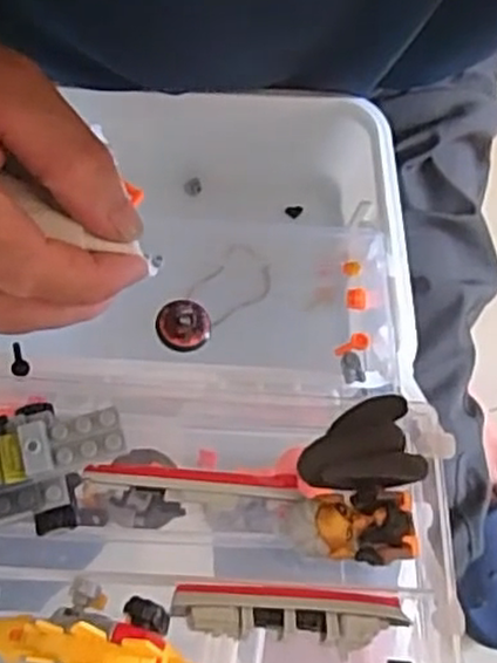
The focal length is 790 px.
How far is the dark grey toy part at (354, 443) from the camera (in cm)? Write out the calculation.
Edges: (296, 463), (427, 463)
True size ≈ 4.4 cm
Size in pixels = 427 - 296 = 131 px
Distance from the camera = focal length · true size / size in pixels = 790 · 4.4 / 131 = 26.5 cm
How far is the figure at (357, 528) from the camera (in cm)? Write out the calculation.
Edges: (281, 534), (415, 527)
True size ≈ 4.5 cm
Size in pixels = √((415 - 281)² + (534 - 527)²) = 134 px
Distance from the camera = focal length · true size / size in pixels = 790 · 4.5 / 134 = 26.5 cm
